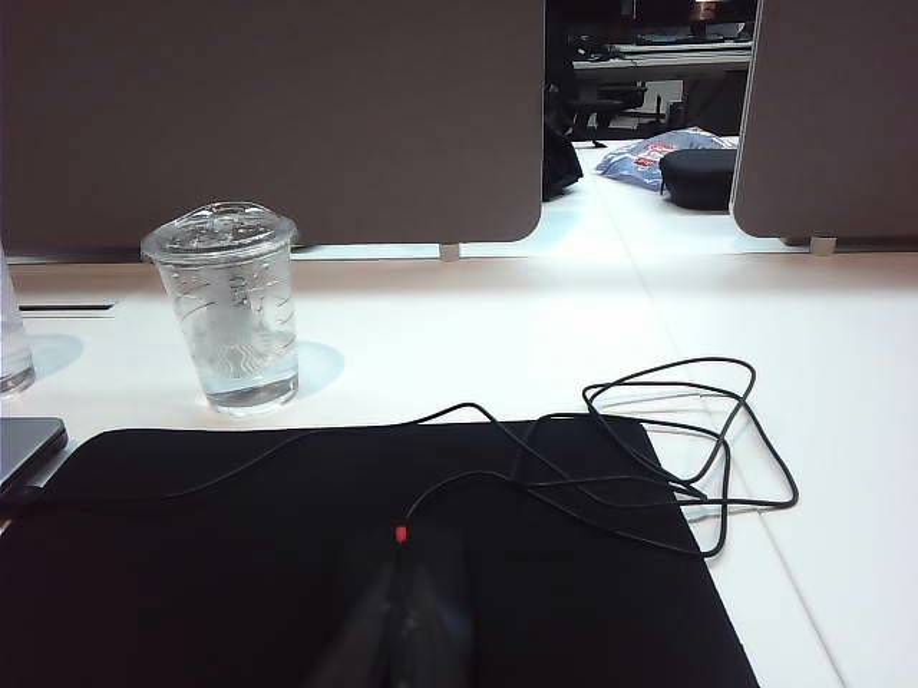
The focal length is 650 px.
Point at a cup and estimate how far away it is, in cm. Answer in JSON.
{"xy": [221, 257], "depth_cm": 39.5}
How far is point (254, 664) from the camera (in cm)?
27.2
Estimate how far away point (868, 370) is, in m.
0.482
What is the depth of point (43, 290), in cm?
69.3
